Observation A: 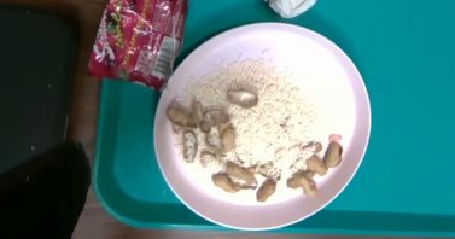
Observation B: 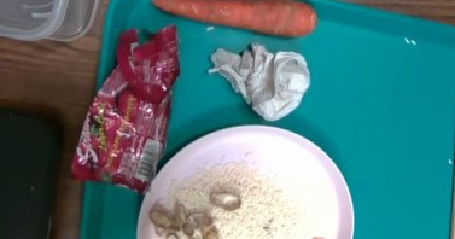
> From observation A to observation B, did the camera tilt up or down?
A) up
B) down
A
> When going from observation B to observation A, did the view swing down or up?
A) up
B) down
B
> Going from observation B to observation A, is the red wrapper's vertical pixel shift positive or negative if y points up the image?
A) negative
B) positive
B
